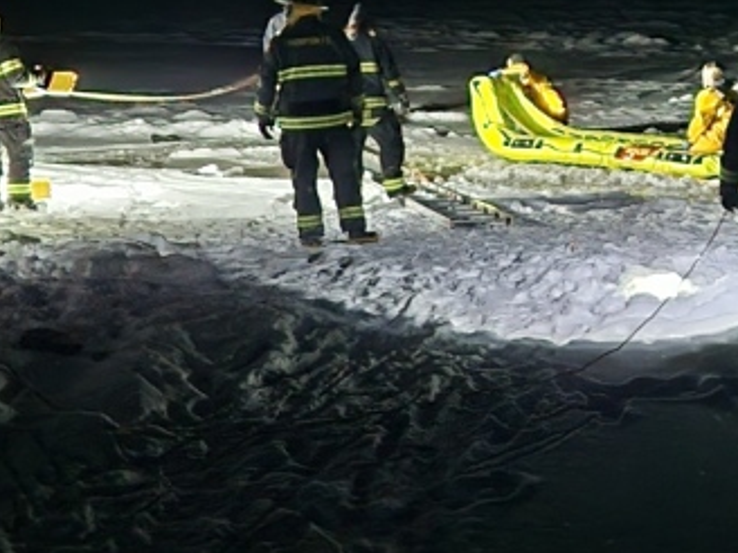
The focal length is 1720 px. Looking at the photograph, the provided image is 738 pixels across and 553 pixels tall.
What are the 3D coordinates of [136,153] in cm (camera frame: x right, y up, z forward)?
(-224, 120, 1706)

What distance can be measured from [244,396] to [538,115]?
7458 millimetres

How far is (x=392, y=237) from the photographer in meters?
11.6

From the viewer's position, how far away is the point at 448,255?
35.3ft

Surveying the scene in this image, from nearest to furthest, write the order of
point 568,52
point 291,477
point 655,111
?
point 291,477, point 655,111, point 568,52

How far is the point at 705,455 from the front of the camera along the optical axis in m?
6.53

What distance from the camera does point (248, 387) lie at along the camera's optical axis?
25.9 ft

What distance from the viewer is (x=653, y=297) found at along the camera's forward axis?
937 centimetres

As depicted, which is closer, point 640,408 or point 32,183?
point 640,408

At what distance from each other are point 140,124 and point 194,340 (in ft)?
36.3

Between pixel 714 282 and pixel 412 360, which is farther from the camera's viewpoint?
pixel 714 282

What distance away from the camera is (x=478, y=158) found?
16.0 metres

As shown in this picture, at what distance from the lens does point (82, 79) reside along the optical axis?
24.9 meters

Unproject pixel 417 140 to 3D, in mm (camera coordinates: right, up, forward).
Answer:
(501, 1400, 17748)

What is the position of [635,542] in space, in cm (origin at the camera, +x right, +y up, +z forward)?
(88, -88, 566)

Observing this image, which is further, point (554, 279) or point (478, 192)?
point (478, 192)

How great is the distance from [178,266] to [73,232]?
1.66 metres

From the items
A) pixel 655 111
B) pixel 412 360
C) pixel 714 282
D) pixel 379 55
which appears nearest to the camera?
pixel 412 360

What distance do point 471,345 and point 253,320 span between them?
1.22m

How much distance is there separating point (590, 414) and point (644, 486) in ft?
3.23

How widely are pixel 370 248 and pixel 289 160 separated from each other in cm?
76

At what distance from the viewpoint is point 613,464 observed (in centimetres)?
651

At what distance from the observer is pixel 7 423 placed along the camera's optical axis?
727 centimetres
